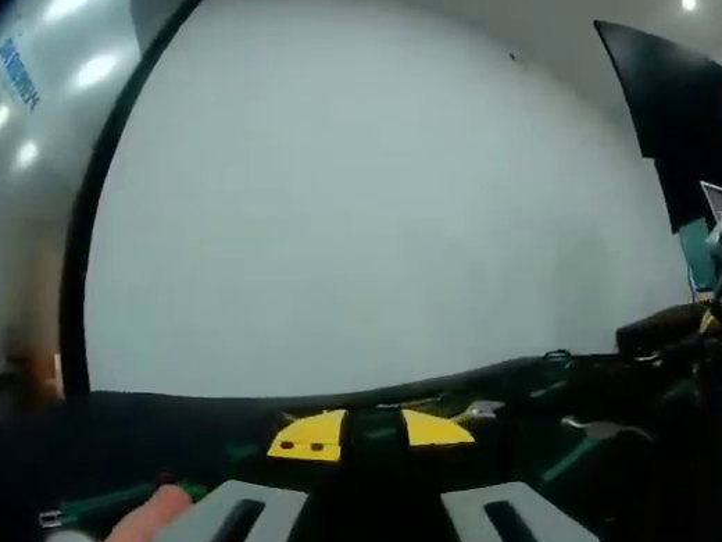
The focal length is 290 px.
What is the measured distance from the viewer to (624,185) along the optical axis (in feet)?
4.38

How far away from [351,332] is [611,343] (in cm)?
122.1

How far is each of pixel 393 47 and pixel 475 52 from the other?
523 mm

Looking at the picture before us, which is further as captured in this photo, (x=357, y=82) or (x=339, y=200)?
(x=357, y=82)

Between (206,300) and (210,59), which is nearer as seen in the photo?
(206,300)

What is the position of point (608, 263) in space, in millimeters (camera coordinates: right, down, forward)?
(1188, -50, 1045)

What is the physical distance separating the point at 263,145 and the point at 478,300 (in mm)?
722

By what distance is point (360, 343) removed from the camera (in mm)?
660

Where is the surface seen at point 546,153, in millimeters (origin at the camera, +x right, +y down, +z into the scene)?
(814, -536, 1047)

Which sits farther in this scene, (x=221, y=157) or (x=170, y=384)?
(x=221, y=157)

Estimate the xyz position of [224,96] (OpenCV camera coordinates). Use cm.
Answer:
(-41.2, -51.3, 68.9)

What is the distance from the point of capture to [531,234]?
35.26 inches

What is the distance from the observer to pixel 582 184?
109.5 cm

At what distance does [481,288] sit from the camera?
0.79 meters

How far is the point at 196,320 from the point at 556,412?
654mm

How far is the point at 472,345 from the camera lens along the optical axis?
74.3 centimetres

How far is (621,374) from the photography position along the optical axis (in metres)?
0.26

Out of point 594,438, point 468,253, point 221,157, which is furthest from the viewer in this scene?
point 468,253

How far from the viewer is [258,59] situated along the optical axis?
2.450ft

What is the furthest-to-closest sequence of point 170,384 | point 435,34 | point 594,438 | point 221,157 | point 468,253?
point 435,34
point 468,253
point 221,157
point 170,384
point 594,438

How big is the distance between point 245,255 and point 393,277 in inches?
14.04

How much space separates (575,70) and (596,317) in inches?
65.14

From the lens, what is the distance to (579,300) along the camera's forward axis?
91.8 centimetres
